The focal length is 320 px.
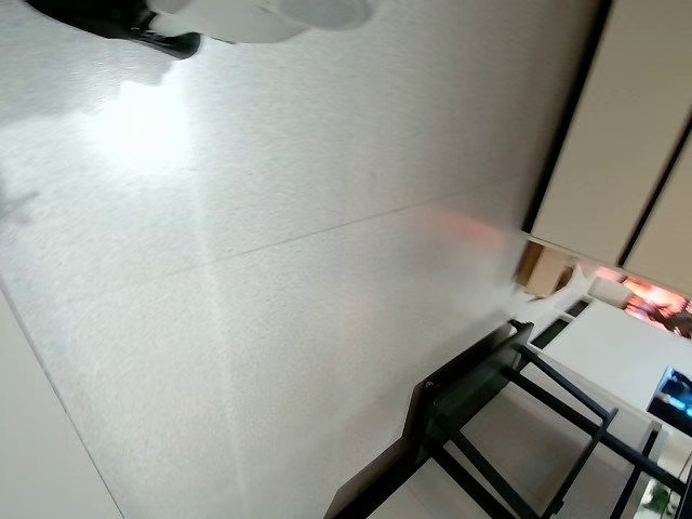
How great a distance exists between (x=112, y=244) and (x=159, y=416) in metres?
0.317

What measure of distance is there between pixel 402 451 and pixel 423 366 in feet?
1.262

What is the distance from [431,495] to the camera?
1.073 m

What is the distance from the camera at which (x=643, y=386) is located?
138.9cm

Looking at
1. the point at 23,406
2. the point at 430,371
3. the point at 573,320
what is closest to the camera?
the point at 23,406

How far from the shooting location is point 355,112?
565mm

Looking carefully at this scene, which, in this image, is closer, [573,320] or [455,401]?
[455,401]

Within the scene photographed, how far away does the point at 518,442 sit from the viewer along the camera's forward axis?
1.205 m

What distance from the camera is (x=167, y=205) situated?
0.448 meters

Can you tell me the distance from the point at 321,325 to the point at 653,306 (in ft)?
7.173

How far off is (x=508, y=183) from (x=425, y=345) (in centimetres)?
54.5

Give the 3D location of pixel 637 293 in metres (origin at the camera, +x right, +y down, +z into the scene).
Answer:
(1.846, 0.171, 1.833)

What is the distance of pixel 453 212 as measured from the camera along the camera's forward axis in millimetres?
840

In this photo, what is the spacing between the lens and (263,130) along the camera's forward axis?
0.486 m

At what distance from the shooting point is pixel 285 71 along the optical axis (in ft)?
1.558

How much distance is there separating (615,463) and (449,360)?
689mm

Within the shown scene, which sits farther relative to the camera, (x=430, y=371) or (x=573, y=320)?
(x=573, y=320)

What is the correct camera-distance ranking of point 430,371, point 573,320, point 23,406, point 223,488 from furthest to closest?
point 573,320, point 430,371, point 223,488, point 23,406

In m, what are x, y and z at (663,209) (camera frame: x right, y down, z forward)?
(0.921, -0.146, 0.837)

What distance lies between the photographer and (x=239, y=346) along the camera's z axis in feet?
1.980

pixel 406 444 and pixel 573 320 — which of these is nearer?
pixel 406 444

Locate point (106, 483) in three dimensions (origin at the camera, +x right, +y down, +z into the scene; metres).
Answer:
(-0.355, 0.371, 0.541)

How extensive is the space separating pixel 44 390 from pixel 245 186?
398 mm
